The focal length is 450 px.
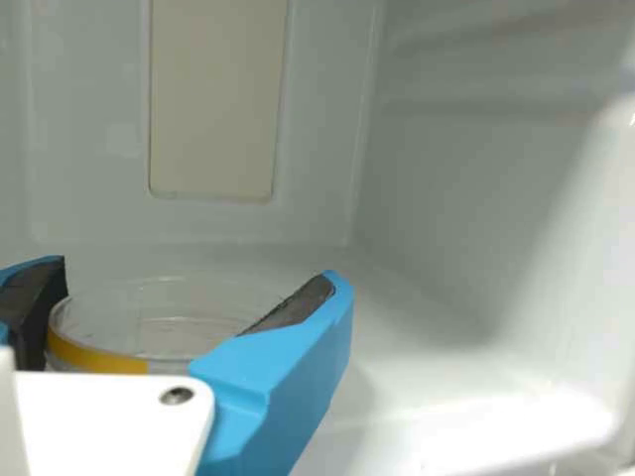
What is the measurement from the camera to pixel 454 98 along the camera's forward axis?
0.945 ft

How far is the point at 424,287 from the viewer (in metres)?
0.316

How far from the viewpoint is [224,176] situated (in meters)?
0.365

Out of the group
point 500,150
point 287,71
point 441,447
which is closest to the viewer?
point 441,447

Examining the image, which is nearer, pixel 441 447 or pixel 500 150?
pixel 441 447

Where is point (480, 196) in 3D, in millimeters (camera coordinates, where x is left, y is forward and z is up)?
(-97, 266, 24)

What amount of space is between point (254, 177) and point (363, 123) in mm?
104

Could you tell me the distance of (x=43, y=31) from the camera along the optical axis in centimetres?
29.7

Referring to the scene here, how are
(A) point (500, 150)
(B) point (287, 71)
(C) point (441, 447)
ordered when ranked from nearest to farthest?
(C) point (441, 447)
(A) point (500, 150)
(B) point (287, 71)

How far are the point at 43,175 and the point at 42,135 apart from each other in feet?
0.092

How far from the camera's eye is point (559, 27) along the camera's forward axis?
218mm

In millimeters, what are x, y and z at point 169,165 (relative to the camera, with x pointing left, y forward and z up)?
(115, 350, 57)

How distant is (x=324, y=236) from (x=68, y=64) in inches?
9.17

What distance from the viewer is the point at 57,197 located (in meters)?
0.329

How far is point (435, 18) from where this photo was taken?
12.09 inches

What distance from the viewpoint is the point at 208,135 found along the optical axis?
35.2cm

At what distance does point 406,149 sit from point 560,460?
0.225 metres

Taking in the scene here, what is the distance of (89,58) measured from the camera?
312 millimetres

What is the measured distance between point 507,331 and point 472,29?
0.181m

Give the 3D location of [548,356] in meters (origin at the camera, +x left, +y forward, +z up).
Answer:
(-0.112, 0.219, -0.058)

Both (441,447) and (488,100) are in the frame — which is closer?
(441,447)

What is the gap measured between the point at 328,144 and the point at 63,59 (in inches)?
7.93

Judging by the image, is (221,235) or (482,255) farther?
(221,235)
